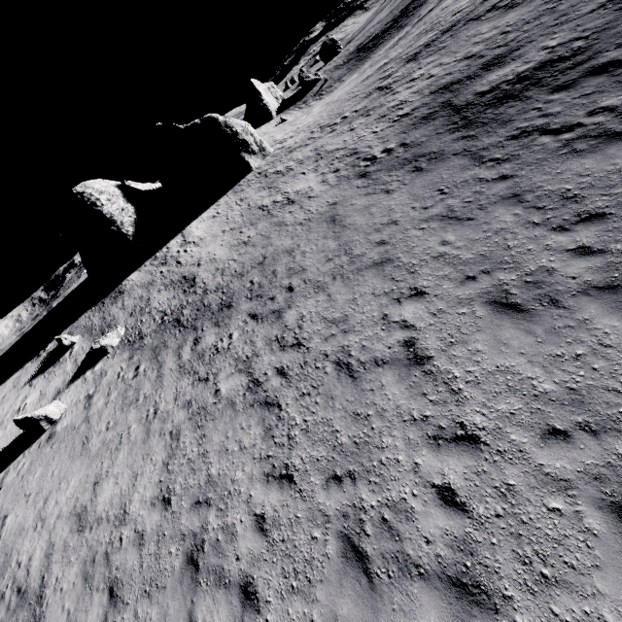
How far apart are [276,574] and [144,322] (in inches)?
640

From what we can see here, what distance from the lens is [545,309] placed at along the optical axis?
6.36 m

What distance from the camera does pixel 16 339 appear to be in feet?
101

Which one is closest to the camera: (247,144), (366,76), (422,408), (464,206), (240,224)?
(422,408)

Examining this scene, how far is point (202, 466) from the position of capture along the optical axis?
354 inches

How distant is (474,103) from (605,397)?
13.9m

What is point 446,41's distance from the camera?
21500mm

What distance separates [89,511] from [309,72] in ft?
263

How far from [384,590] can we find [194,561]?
460cm

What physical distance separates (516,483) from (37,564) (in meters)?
13.8

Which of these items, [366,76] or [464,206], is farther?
[366,76]

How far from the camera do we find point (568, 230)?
7180 mm

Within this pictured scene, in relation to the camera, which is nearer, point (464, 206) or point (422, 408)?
point (422, 408)

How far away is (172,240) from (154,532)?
74.9ft

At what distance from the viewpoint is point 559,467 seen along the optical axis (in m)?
4.73

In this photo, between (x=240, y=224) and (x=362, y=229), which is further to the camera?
(x=240, y=224)

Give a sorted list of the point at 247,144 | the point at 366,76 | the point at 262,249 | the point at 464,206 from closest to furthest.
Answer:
the point at 464,206, the point at 262,249, the point at 247,144, the point at 366,76

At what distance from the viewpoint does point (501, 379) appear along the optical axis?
6.02 m

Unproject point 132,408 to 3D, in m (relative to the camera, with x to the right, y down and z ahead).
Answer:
(-7.54, 4.13, 13.16)

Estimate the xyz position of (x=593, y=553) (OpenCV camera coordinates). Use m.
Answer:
(3.65, 3.13, 4.02)

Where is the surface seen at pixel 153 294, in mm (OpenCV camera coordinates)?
(-10553, -1072, 20781)

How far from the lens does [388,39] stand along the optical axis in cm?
4956

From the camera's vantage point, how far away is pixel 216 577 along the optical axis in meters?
6.64
